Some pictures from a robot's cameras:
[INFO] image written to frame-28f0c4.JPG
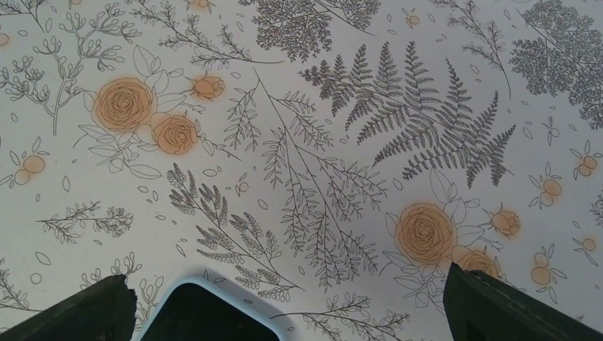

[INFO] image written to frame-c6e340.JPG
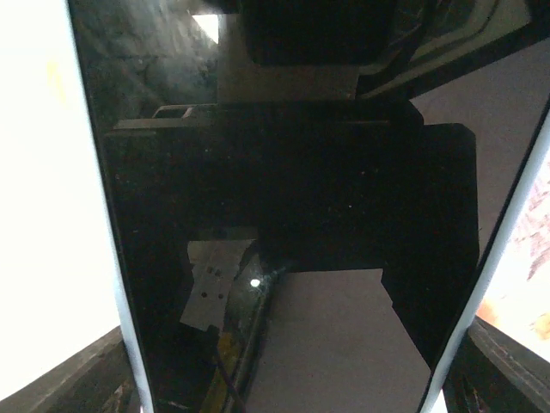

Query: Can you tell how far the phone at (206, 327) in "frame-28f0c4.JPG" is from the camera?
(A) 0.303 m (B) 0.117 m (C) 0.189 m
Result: (C) 0.189 m
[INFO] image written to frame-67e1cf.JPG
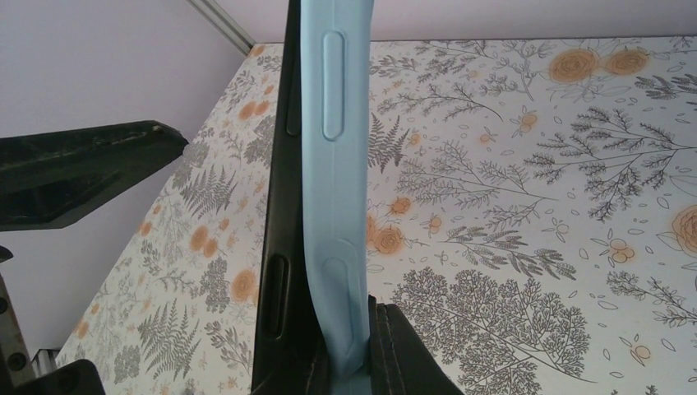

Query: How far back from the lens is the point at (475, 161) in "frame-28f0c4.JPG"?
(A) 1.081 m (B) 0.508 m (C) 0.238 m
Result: (C) 0.238 m
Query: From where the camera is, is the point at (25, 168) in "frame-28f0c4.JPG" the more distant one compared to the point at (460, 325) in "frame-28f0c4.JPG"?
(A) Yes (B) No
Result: (A) Yes
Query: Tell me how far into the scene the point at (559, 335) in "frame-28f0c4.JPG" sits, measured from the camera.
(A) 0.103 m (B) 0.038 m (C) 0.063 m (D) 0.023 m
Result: (C) 0.063 m
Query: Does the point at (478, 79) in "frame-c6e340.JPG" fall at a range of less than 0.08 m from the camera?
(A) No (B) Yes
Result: (B) Yes
